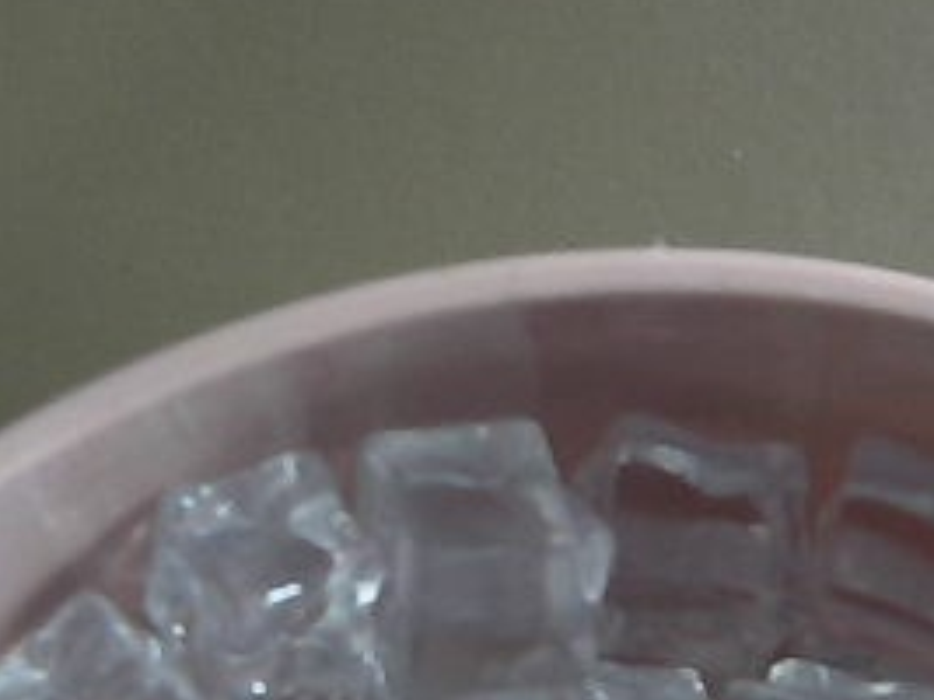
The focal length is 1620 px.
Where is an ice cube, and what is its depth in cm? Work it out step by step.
Location: (704, 516)
Edges: (659, 662), (704, 439)
Size in pixels = √((704 − 659)² + (662 − 439)²) = 227 px
True size ≈ 2.5 cm
Depth = focal length × true size / size in pixels = 1620 × 2.5 / 227 = 17.8 cm
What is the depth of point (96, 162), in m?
0.223
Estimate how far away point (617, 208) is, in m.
0.229
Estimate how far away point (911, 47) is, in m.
0.232
